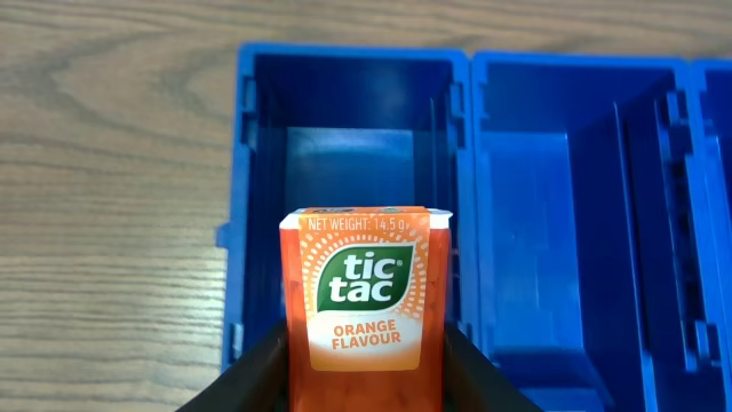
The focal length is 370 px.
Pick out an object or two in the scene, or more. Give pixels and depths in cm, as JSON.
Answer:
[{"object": "blue bin", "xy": [572, 136], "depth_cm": 23.5}, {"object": "orange mint box", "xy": [366, 285], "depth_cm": 8.1}]

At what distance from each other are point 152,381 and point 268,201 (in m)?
0.13

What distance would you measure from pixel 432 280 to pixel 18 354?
0.824ft

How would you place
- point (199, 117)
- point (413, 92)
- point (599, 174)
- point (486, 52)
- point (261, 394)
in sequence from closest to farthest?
point (261, 394), point (486, 52), point (413, 92), point (599, 174), point (199, 117)

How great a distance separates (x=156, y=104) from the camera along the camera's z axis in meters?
0.23

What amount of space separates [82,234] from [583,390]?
29.7 cm

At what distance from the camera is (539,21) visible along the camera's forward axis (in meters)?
0.26

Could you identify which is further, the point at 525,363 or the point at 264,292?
the point at 525,363

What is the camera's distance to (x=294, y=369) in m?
0.08

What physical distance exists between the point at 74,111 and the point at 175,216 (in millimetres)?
95

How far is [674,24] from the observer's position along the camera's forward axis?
0.856 ft

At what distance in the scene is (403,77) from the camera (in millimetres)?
173

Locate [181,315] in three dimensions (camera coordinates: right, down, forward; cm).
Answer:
(-10.3, 6.3, 21.5)

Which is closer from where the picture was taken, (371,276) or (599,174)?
(371,276)

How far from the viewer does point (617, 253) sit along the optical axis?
0.20 metres

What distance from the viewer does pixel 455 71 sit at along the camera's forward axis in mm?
157

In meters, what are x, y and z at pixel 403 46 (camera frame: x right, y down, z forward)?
(0.030, -0.108, 0.248)

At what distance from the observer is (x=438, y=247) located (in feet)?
0.27
